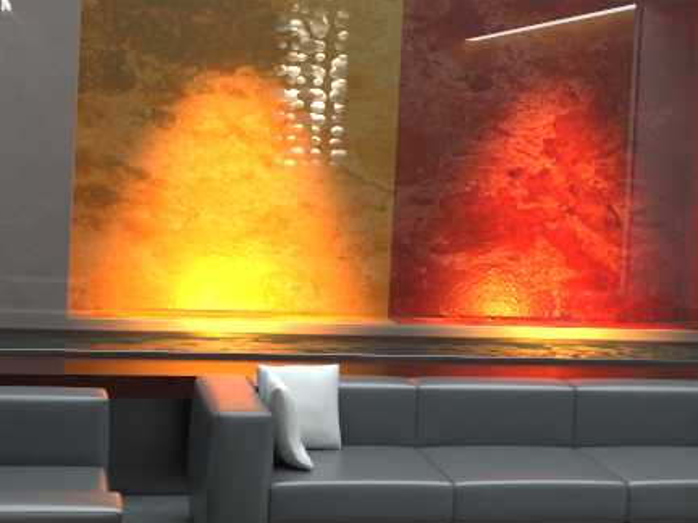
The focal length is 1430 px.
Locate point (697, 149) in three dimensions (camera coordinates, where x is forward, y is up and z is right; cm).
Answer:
(784, 62, 192)

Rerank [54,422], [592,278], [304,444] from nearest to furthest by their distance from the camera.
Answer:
[54,422] → [304,444] → [592,278]

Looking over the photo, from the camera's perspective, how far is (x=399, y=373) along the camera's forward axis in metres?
7.18

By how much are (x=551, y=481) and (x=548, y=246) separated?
203 centimetres

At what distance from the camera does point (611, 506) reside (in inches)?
237

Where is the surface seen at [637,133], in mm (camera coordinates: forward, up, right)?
(7760, 700, 1573)

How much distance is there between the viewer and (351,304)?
7.54m

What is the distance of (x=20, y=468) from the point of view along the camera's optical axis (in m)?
5.74

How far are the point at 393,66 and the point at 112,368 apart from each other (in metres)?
2.12

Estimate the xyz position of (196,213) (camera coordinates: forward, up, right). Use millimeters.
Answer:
(7342, 245, -780)

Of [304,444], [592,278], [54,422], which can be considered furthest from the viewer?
[592,278]

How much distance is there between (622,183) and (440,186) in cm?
103

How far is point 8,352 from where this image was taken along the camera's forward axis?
7220 millimetres

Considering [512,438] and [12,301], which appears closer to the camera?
[512,438]

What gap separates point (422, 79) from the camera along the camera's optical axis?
750 cm

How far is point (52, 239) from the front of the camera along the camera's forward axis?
7.21 m

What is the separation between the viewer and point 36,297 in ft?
23.7

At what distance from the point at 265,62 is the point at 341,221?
92 cm

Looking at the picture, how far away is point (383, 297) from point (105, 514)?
140 inches

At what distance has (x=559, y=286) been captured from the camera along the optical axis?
7.76 metres

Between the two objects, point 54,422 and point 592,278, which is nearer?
point 54,422

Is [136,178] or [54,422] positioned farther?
[136,178]

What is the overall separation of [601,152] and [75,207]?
2813 millimetres
